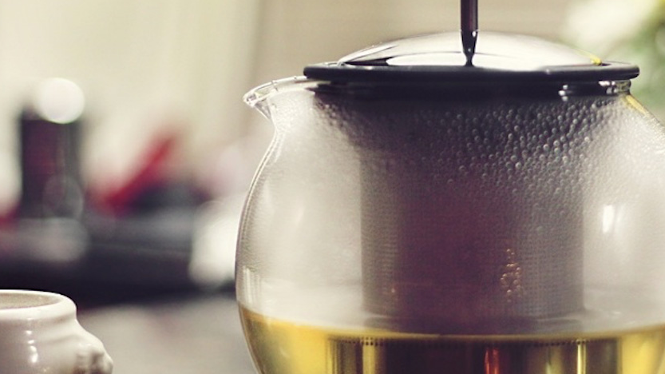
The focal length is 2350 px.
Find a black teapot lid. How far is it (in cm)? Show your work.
Pixel: (474, 68)
Opposite edges: (306, 68), (635, 68)
Apparent size = 635 - 306 = 329 px
Physical size ≈ 9.0 cm
Distance from the camera = focal length * physical size / apparent size = 2350 * 9.0 / 329 = 64.3 cm
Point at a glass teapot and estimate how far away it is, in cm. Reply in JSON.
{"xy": [502, 247], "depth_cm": 62.4}
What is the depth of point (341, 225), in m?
0.645
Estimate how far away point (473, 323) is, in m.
0.618
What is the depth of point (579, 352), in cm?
62.3
